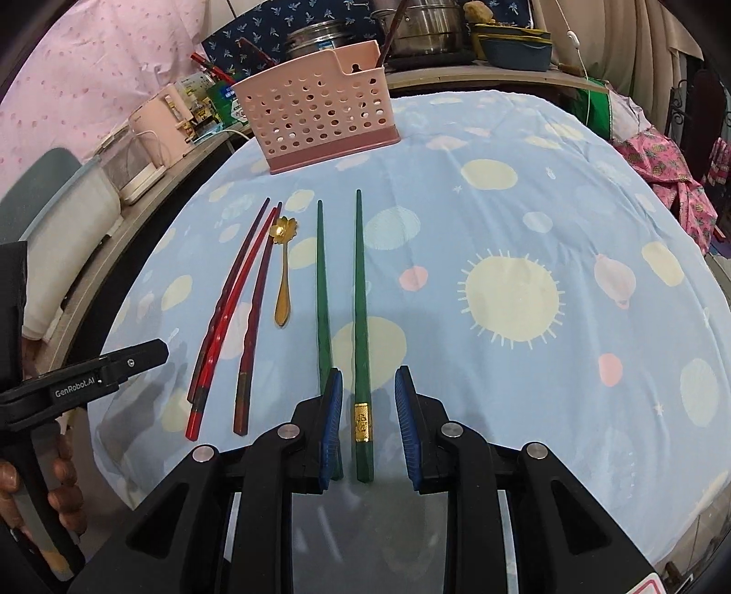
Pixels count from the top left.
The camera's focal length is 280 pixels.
How much farther than the surface at (545, 301) is the pink perforated utensil holder seen at (319, 119) from the camera, in millimetres?
Something like 145 mm.
Along the viewing direction, how far away is the tablecloth seen at (502, 220), in millimetres?
Approximately 190 mm.
When you look at this picture and think about how far things are from the camera, which would you say is nearer, the surface at (211, 502) or the surface at (293, 153)?
The surface at (211, 502), it seems.
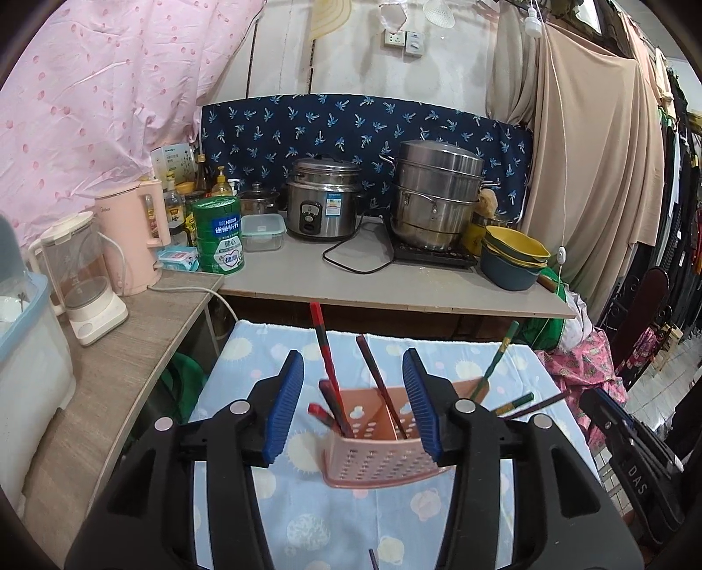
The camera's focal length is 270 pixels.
How much farther than the green chopstick seen at (499, 355) is the pink kettle seen at (132, 236) from the camera, in millimetres?
Something like 165 mm.
Along the viewing direction, how far away is the rice cooker seen at (322, 203), in millimetres?
Approximately 805 mm.
When you look at this picture and think about how far things are from the camera, which would you say is nearer, the steamer pot seen at (435, 192) or the pink perforated basket seen at (386, 455)?
The pink perforated basket, it seems.
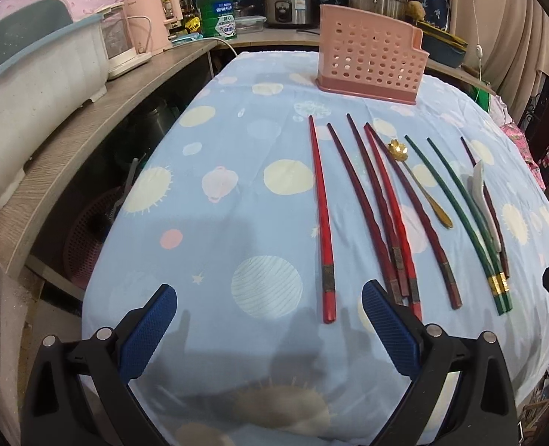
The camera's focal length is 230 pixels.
How much farther than the gold flower spoon seen at (420, 183) is the surface at (404, 131) from the camera, in millimetres?
Something like 53 mm.
Along the viewing direction, how far away is the pink perforated utensil holder seen at (370, 58), in millimetres?
Approximately 260 mm.
When you look at this picture and think about how far things are from the camera, which would you say is nearer, the surface at (113, 171) or the wooden shelf seen at (91, 131)?
The wooden shelf seen at (91, 131), it seems.
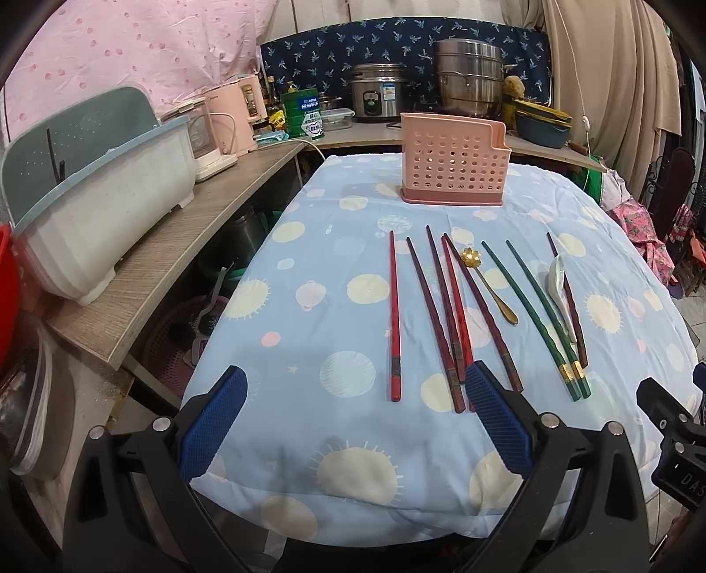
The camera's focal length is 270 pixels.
How much farther than the surface at (230, 504) is the light blue patterned cloth seen at (318, 282) from the camera, in millimetres?
Something like 169 mm.
Along the viewing direction, how far away is the surface at (282, 298), in millimetres?
Approximately 302 mm.
When you look at this picture and think about how far things are from the camera, which would you say is nearer, the gold flower-bowl spoon seen at (488, 285) or the pink perforated utensil holder seen at (453, 165)?
The gold flower-bowl spoon, it seems.
